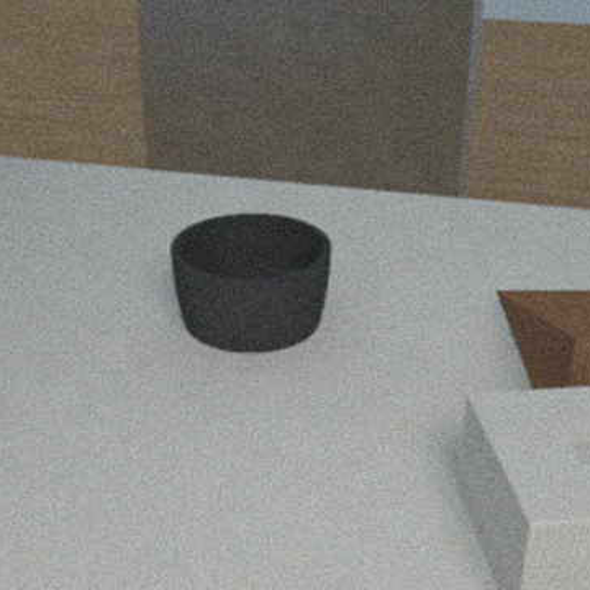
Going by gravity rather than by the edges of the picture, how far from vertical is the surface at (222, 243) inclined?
4 degrees
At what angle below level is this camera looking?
28 degrees
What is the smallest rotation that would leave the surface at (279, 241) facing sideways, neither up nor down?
4 degrees
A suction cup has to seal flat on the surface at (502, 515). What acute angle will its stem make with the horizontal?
0 degrees
